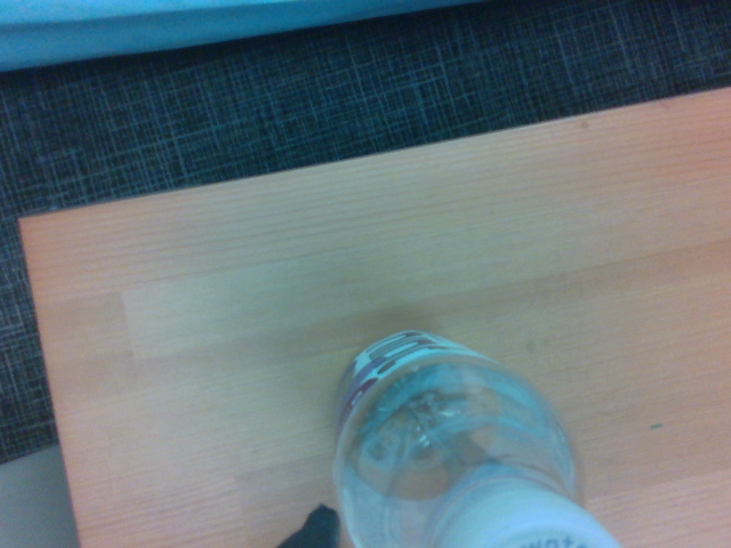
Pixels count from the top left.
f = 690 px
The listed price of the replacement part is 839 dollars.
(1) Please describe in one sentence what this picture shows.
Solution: A clear bottle with a light-coloured cap stands on a light wooden surface, with dark woven fabric and a strip of blue material beyond it.
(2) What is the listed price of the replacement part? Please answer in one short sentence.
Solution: The listed price is 839 dollars.
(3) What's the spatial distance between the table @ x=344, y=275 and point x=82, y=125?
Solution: Approximately 58.3 cm.
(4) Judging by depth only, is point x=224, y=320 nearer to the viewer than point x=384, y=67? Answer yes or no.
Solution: Yes
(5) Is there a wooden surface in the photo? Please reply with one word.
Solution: Yes
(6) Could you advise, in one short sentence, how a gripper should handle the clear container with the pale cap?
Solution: Grip it gently around its sides so that the clear walls are not crushed.
